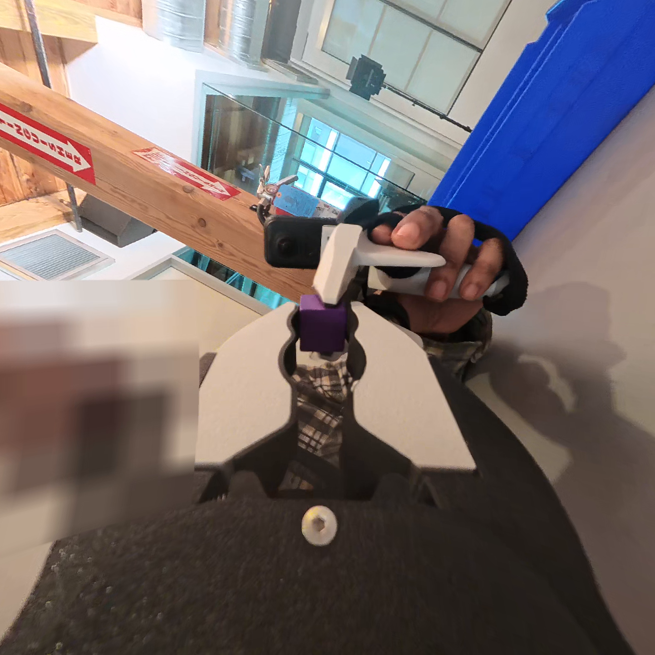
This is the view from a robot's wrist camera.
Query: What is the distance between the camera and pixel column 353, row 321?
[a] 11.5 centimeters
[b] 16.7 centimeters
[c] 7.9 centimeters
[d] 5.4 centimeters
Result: a
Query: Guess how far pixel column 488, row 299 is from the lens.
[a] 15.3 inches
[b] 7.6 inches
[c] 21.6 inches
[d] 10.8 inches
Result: b
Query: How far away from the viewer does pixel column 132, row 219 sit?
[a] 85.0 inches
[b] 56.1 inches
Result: a
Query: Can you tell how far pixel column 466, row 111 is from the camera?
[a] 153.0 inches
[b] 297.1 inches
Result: a
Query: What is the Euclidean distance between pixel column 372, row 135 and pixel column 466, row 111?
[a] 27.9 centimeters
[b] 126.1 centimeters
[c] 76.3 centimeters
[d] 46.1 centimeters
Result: b
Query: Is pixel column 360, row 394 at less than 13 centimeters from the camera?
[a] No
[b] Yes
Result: b
